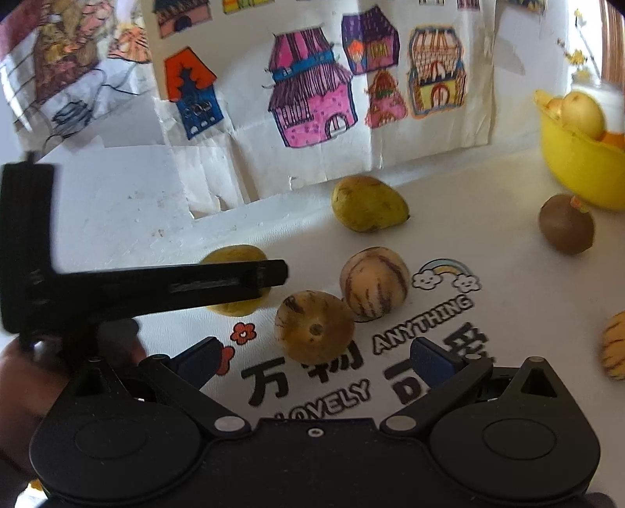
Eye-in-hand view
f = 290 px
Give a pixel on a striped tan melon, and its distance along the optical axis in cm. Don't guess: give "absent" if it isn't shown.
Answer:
315,326, 17.2 centimetres
